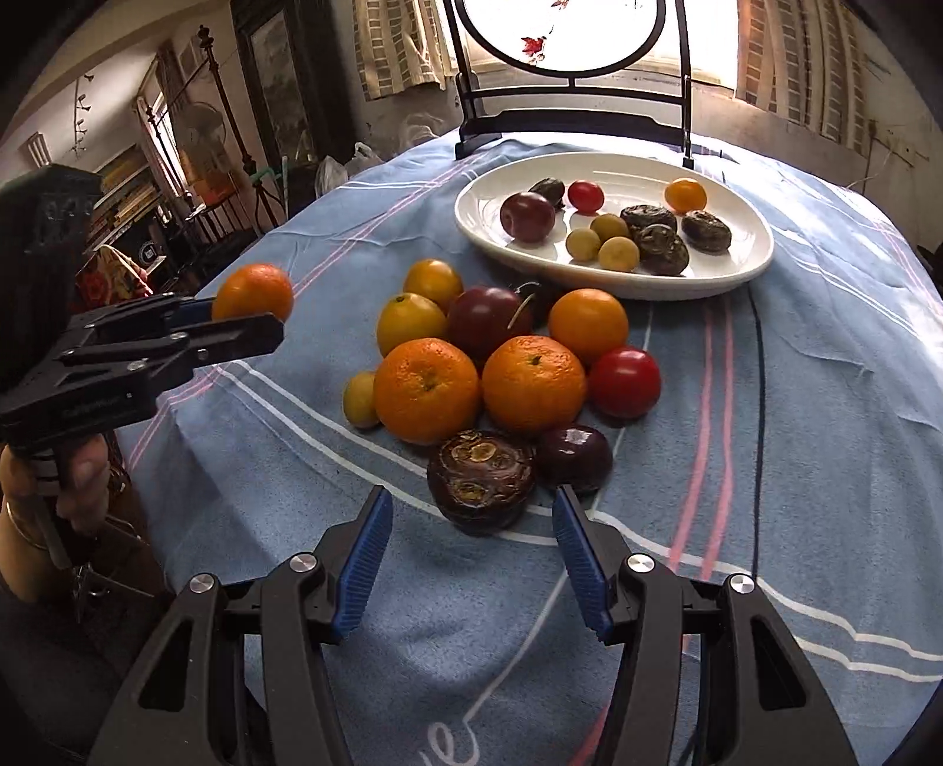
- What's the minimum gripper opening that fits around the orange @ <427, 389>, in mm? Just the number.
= 43
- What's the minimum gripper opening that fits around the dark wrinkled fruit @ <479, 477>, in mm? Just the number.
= 38
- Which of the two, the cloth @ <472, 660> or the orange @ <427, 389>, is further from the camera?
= orange
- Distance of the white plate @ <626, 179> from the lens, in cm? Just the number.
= 29.3
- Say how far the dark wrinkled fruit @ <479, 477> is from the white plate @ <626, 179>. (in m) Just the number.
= 0.338
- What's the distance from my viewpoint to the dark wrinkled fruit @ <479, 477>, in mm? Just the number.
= 125
